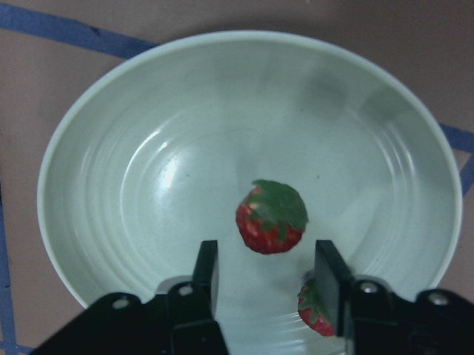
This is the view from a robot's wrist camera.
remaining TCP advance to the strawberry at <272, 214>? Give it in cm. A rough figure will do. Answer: About 1 centimetre
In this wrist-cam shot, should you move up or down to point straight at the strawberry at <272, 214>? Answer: Up
